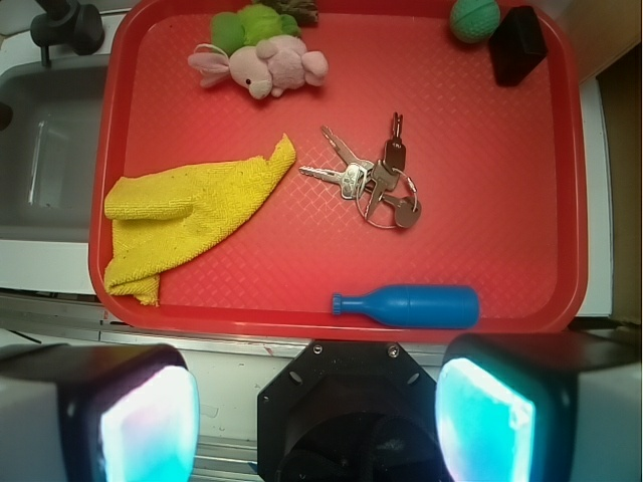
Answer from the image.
What's the distance from my viewpoint to the spot at column 248, row 299? 27.1 cm
What's the range from the camera to the spot at column 259, row 276? 27.1 cm
40 cm — is the spot at column 429, row 92 closer than that to the camera? Return a boolean. true
Not the pixel distance, the real one: how far is the spot at column 429, row 92 from the spot at column 337, row 121? 8.4 cm
From the camera, how far is the spot at column 155, row 87? 28.8 cm
What's the camera's distance to the spot at column 370, row 97? 28.1 cm
how far is the spot at column 248, row 299 from the spot at column 370, row 97 in real life 19.9 cm
Depth reading at the spot at column 337, row 121? 28.0 cm
